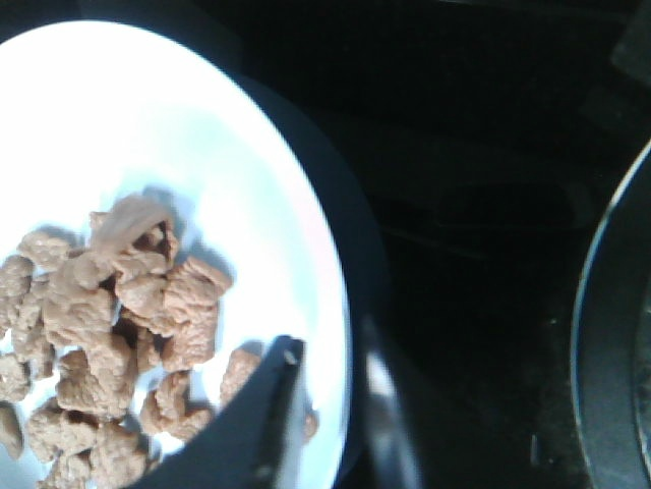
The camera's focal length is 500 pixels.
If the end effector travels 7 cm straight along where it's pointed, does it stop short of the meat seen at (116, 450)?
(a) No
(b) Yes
a
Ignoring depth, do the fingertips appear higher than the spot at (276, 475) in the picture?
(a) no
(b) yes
b
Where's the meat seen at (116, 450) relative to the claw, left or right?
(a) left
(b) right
a
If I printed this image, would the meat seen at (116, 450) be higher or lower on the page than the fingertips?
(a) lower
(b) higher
a
